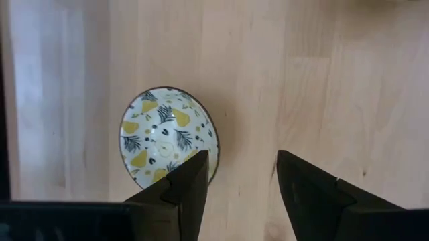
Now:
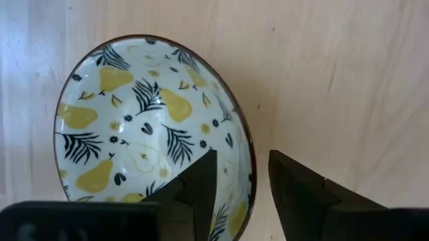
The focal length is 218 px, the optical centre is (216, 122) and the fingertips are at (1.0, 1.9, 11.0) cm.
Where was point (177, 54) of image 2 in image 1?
[181, 94]
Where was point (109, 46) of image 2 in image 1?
[149, 91]
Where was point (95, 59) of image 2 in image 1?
[141, 98]
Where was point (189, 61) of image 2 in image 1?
[187, 97]
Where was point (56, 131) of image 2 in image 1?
[120, 135]
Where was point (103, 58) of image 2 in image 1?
[145, 97]
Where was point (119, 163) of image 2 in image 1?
[151, 152]
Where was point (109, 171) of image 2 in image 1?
[146, 156]
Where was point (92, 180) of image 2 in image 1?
[138, 161]
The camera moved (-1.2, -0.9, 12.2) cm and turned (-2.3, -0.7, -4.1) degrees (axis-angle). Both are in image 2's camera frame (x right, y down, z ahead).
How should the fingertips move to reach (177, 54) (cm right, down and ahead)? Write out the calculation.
Same point in image 1: (181, 94)
Lens distortion: small
Corrected for the turn = (181, 94) rotated by (2.3, 0.7, 4.1) degrees = (186, 83)
Disparity in y = 83 - 54 = 29 px
Pixels from centre = 83 - 122 = -39 px
Depth = (focal length * move down - pixels from centre * move ahead) / disparity = (218 * (-0.9) - (-39) * 12.2) / 29 = (-196.2 - (-475.8)) / 29 = 279.6 / 29 = 9.6 cm
Right of the camera = (x - centre x) * depth / focal length = (177 - 216) * 9.6 / 218 = -1.7 cm
Down from the camera = (y - centre y) * depth / focal length = (54 - 122) * 9.6 / 218 = -3.0 cm
Offset = (right, down, depth) - fingertips = (-1.7, -3.0, 9.6) - (1.0, 1.9, 11.0) = (-2.7, -4.9, -1.4) cm
If I closed now, would that point be between the fingertips? no
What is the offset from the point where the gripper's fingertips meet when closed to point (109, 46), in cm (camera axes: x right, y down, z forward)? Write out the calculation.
Same point in image 1: (149, 91)
Lens distortion: small
Corrected for the turn = (149, 91) rotated by (2.3, 0.7, 4.1) degrees = (154, 78)
Disparity in x = 154 - 109 = 45 px
Pixels from centre = 154 - 216 = -62 px
Depth = (focal length * move right - pixels from centre * move ahead) / disparity = (218 * (-1.2) - (-62) * 12.2) / 45 = (-261.6 - (-756.4)) / 45 = 494.8 / 45 = 11.0 cm
Right of the camera = (x - centre x) * depth / focal length = (109 - 216) * 11.0 / 218 = -5.4 cm
Down from the camera = (y - centre y) * depth / focal length = (46 - 122) * 11.0 / 218 = -3.8 cm
Offset = (right, down, depth) - fingertips = (-5.4, -3.8, 11.0) - (1.0, 1.9, 11.0) = (-6.4, -5.7, 0.0) cm
If I closed now, would that point be between the fingertips? no
